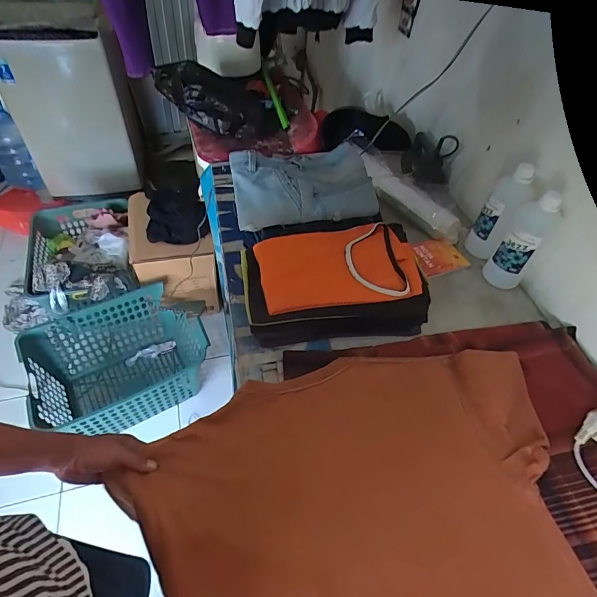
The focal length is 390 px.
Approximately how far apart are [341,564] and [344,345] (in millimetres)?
353

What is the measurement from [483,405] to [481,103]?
0.730 m

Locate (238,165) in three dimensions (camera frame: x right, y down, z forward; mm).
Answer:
(-125, -278, 819)

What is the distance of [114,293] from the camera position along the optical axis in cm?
143.9

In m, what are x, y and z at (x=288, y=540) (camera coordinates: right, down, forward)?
(-0.014, 0.343, 0.554)

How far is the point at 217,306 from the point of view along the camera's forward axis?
70.18 inches

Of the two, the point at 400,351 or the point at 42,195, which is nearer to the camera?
the point at 400,351

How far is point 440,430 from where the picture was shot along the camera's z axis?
0.652 m

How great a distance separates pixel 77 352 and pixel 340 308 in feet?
3.871

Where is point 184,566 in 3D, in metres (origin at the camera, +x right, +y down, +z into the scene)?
(-0.152, 0.357, 0.520)

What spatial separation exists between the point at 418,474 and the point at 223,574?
0.314 metres

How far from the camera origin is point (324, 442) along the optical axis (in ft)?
2.084

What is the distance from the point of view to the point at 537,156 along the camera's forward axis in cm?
87.3

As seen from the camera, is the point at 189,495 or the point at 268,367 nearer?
the point at 189,495

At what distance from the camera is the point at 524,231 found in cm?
79.8

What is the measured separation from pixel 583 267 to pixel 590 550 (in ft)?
1.637

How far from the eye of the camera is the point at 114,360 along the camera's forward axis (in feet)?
5.057

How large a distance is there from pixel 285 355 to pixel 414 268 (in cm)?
29.4

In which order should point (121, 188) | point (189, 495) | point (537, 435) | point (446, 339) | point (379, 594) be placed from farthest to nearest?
1. point (121, 188)
2. point (446, 339)
3. point (537, 435)
4. point (189, 495)
5. point (379, 594)

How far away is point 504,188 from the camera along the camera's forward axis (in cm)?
85.1

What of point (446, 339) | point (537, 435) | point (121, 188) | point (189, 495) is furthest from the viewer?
point (121, 188)

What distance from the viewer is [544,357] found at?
0.774 m
